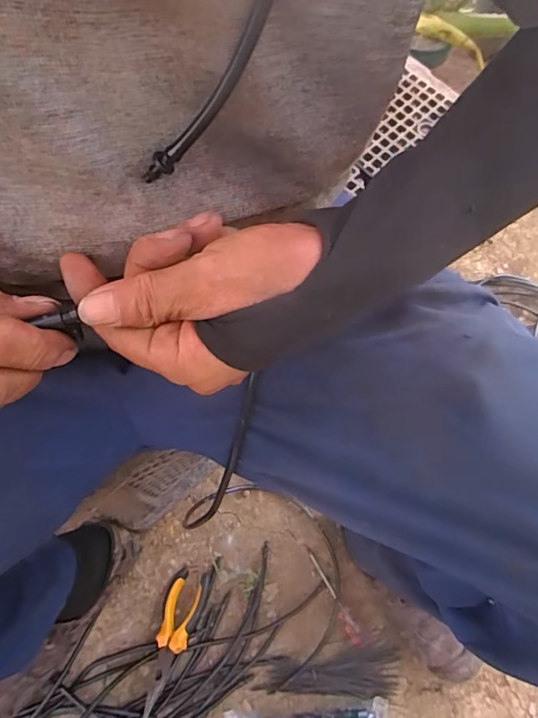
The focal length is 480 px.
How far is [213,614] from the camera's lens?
0.638 metres

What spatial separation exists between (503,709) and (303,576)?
0.934 ft

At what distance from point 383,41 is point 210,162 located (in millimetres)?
90

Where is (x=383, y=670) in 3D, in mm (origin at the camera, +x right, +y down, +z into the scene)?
(142, 386, 598)

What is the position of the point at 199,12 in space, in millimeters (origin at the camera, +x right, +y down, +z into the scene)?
(-24, -120, 167)

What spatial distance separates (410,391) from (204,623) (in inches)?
20.64

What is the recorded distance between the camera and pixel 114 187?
0.212 m

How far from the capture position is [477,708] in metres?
0.596

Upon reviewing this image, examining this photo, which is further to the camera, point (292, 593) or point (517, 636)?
point (292, 593)

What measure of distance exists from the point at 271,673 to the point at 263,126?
641mm

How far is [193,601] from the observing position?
63.3 cm

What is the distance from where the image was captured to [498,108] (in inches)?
8.38

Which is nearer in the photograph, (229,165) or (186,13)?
(186,13)

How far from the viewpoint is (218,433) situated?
32.8cm

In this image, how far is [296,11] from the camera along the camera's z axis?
0.183 metres

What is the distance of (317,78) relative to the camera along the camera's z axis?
0.693 feet

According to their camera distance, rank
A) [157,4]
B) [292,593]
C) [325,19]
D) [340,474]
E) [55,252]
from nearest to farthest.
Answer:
[157,4] → [325,19] → [55,252] → [340,474] → [292,593]

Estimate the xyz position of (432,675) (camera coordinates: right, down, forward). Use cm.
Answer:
(20.8, 40.3, 61.4)

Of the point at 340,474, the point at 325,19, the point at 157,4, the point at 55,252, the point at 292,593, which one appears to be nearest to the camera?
the point at 157,4

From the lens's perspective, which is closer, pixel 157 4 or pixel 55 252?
pixel 157 4

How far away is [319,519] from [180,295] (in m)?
0.575

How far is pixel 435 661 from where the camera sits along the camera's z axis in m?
0.586

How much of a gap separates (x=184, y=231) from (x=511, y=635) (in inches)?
12.27
